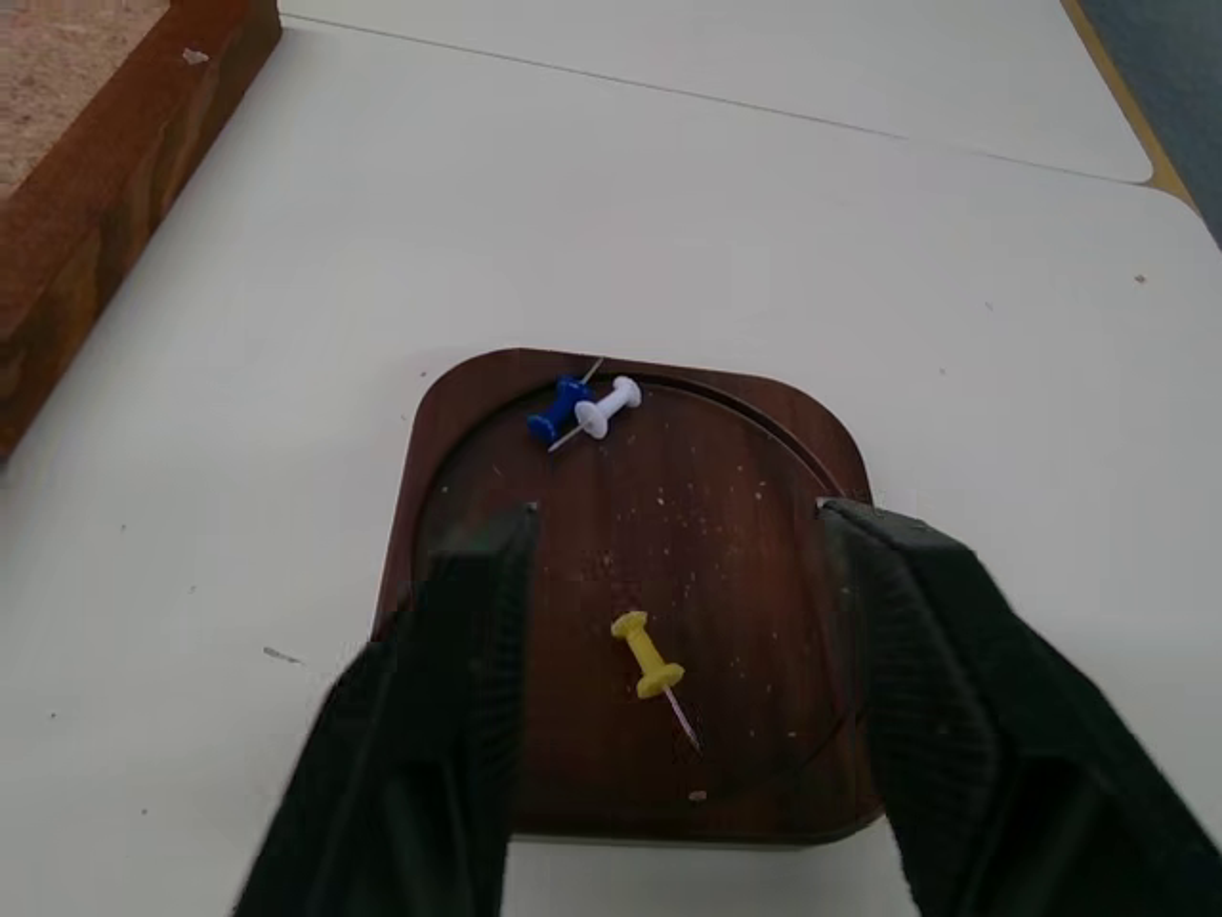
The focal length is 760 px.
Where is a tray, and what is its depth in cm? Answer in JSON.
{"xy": [631, 595], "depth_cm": 14.1}
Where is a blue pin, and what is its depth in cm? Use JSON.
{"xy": [558, 409], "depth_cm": 15.6}
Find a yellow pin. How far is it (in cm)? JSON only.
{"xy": [650, 660], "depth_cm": 13.0}
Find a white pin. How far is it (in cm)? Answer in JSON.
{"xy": [608, 402], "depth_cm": 15.9}
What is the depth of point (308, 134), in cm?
20.1
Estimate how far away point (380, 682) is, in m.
0.069
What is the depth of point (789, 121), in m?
0.253
